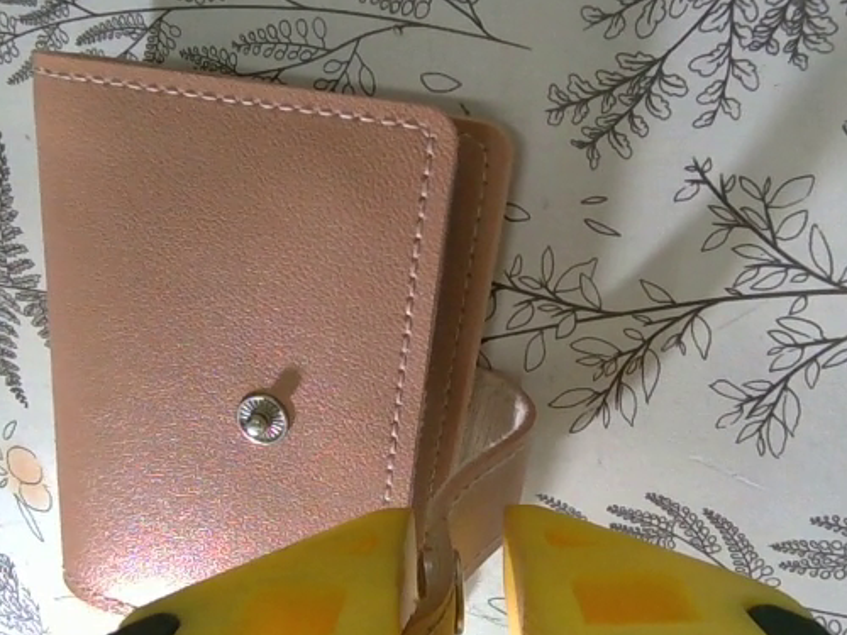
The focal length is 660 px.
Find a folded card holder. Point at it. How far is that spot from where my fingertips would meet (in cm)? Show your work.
Where the fingertips would meet: pixel (460, 539), depth ≈ 9.3 cm
Folded card holder: pixel (229, 341), depth ≈ 10.6 cm
Ahead = object depth - fingertip depth = 10.6 - 9.3 = 1.3 cm
Right of the fingertips ≈ -3.7 cm
Down from the fingertips ≈ -2.7 cm
Total distance = √(ahead² + right² + down²) = √(1.3² + (-3.7)² + (-2.7)²) = 4.8 cm
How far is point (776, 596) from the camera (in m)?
0.065
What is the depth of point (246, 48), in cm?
11.3
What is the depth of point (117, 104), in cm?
10.0
